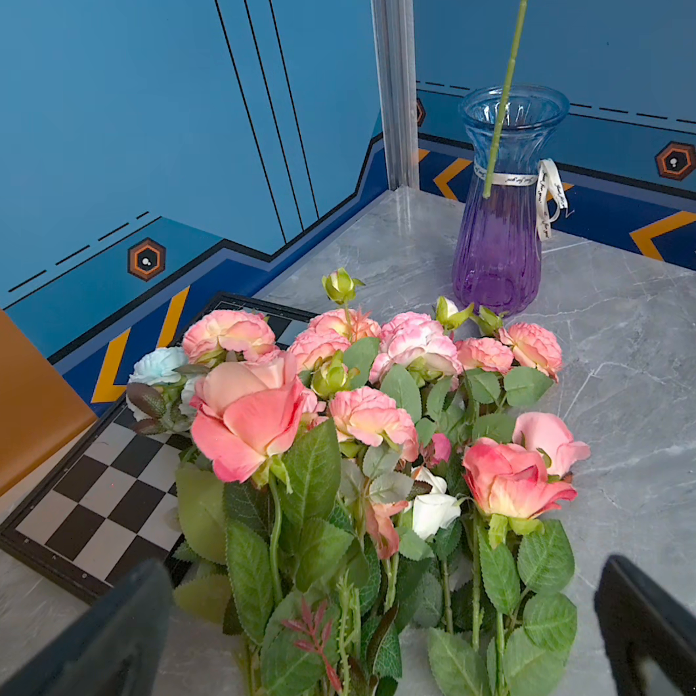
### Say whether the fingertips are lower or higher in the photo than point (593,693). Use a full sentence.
In the photo, the fingertips appear higher than point (593,693).

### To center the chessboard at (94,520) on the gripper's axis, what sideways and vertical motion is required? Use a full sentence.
To center the chessboard at (94,520) on the tool axis, the gripper moves 24.6 cm left and 21.4 cm down.

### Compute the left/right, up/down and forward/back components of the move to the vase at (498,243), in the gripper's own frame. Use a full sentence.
Measured from the fingertips in the tool frame, the vase at (498,243) lies 12.2 cm right, 5.0 cm down and 40.7 cm forward.

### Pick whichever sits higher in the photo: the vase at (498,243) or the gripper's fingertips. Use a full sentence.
The vase at (498,243) is higher in the photo.

